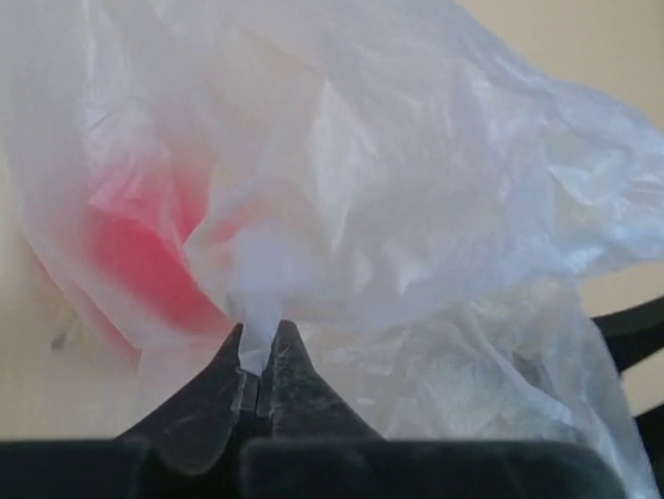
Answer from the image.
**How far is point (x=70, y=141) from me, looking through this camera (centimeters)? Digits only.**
24.4

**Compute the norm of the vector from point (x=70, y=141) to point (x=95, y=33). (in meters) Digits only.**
0.044

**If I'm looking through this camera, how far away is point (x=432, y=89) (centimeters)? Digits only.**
24.5

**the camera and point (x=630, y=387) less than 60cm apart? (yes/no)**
Yes.

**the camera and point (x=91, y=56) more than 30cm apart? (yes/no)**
No.

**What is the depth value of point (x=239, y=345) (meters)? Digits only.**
0.119

